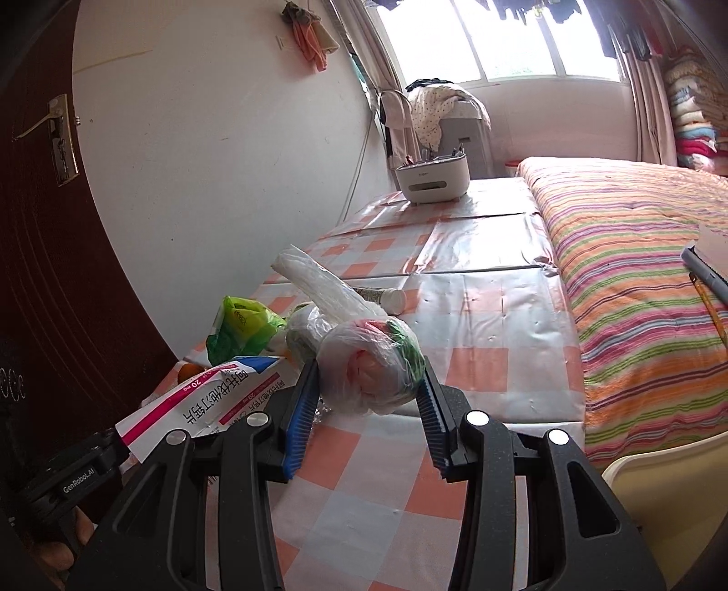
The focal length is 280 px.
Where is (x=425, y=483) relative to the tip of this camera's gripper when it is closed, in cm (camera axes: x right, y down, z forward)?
(4.0, 9.3, 3.2)

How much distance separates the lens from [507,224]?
19.15 inches

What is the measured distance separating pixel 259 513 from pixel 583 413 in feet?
0.74

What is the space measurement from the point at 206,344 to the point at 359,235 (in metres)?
0.45

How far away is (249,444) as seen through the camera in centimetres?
6.3

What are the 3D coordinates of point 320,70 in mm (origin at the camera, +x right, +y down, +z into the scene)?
(-206, -1038, 952)

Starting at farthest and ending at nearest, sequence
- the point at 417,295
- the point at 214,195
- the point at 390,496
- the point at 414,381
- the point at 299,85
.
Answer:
the point at 299,85, the point at 214,195, the point at 417,295, the point at 390,496, the point at 414,381

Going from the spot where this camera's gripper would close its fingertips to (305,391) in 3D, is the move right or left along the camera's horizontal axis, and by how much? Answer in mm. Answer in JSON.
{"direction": "left", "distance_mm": 23}

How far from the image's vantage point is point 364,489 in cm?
16.9

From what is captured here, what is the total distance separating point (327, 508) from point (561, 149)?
9.084 feet

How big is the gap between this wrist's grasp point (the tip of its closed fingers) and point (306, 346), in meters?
0.04

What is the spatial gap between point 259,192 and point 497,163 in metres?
2.16

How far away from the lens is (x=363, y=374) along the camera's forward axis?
0.355 feet

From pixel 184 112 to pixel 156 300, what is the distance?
1.708 ft

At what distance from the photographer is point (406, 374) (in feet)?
0.34

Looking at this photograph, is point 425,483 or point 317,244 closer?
point 425,483

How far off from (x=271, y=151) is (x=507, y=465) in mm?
1001

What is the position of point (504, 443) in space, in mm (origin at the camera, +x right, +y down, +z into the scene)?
(38, 39, 61)

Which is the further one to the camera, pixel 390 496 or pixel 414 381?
pixel 390 496

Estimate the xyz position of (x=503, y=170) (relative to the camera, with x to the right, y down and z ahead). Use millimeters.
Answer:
(1204, -1111, 2042)

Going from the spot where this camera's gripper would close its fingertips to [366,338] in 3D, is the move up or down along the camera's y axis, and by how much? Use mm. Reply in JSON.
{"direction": "up", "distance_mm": 21}

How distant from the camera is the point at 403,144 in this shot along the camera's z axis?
1541 mm

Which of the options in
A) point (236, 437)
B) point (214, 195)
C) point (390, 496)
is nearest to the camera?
point (236, 437)

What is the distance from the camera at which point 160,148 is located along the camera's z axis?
0.49m

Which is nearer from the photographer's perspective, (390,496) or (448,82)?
(390,496)

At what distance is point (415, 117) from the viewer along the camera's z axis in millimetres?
1658

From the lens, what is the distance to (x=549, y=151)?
1811 millimetres
